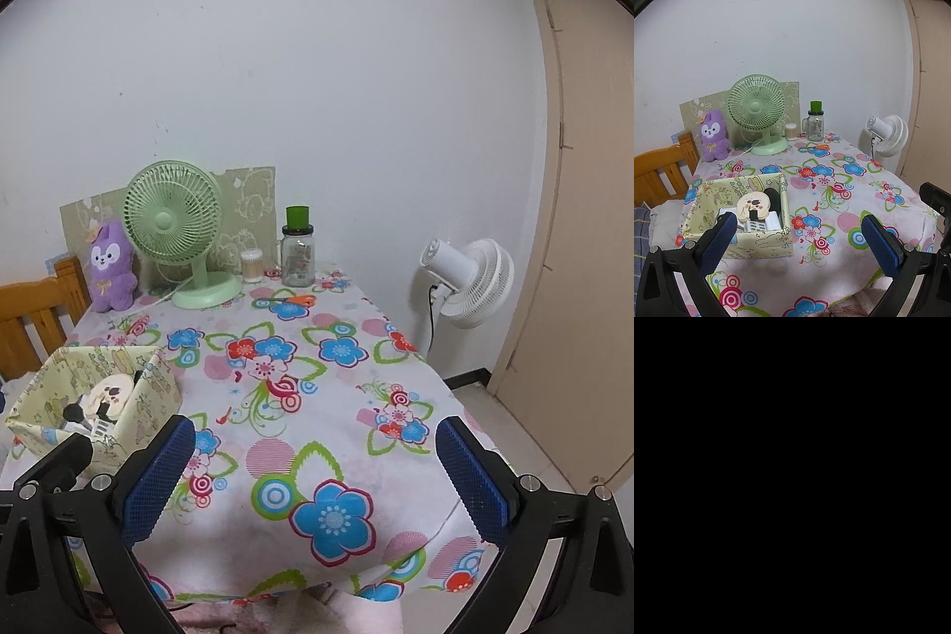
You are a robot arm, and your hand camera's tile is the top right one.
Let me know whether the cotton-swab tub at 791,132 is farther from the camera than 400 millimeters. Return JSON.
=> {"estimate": true}
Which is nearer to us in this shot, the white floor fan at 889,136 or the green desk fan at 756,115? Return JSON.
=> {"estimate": "green desk fan"}
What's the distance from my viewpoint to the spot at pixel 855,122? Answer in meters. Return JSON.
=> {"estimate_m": 0.906}
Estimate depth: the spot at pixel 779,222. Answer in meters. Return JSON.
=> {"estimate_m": 0.273}
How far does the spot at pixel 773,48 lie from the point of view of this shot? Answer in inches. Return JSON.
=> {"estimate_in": 22.2}
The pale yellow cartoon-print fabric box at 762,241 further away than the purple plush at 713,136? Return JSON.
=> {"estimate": false}
